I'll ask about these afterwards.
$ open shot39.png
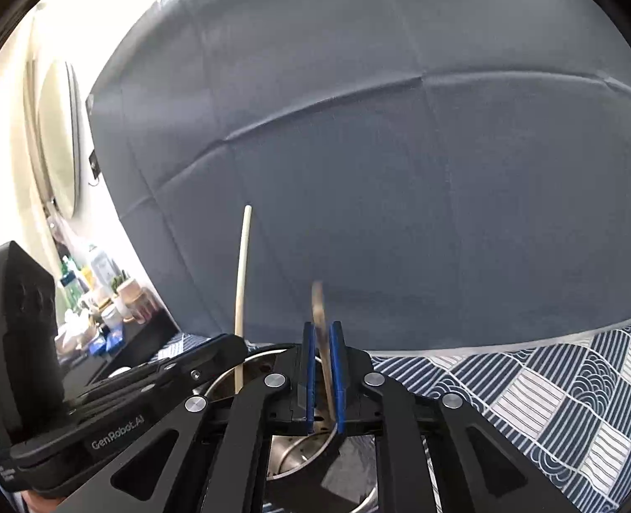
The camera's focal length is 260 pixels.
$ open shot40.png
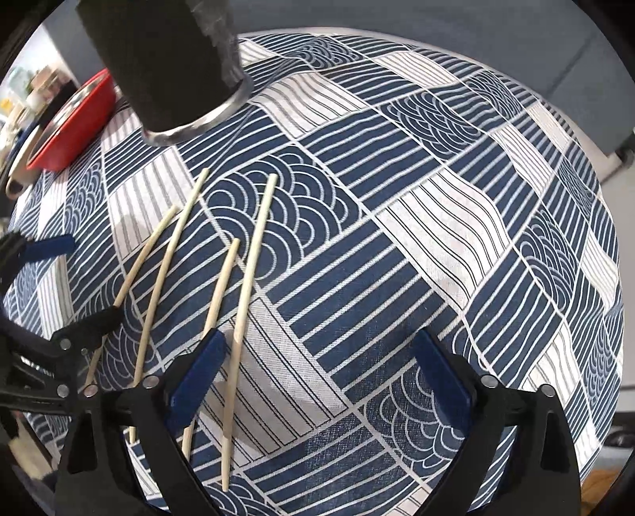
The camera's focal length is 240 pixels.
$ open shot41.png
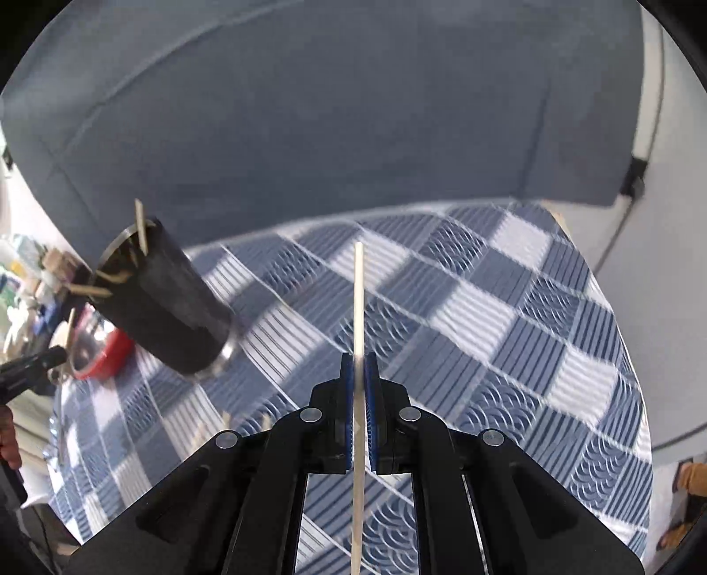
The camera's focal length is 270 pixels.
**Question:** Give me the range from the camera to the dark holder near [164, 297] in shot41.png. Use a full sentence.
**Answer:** Measured from the camera, the dark holder near [164, 297] in shot41.png is 19.1 centimetres away.

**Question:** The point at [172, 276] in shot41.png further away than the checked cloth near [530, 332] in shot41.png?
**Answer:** no

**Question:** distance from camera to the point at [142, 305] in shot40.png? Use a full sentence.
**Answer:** From where the picture was taken, the point at [142, 305] in shot40.png is about 12.0 centimetres away.

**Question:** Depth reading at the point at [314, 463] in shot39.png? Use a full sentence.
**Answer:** In camera coordinates, the point at [314, 463] in shot39.png has a depth of 9.4 centimetres.

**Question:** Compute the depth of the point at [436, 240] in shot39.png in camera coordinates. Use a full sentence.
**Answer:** In camera coordinates, the point at [436, 240] in shot39.png has a depth of 22.3 centimetres.

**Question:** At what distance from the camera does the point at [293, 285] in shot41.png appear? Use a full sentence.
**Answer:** The estimated depth of the point at [293, 285] in shot41.png from the camera is 33.0 centimetres.

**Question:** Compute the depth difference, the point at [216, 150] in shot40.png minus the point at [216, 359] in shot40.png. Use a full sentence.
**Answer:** How much farther the point at [216, 150] in shot40.png is than the point at [216, 359] in shot40.png from the camera: 5.3 centimetres.

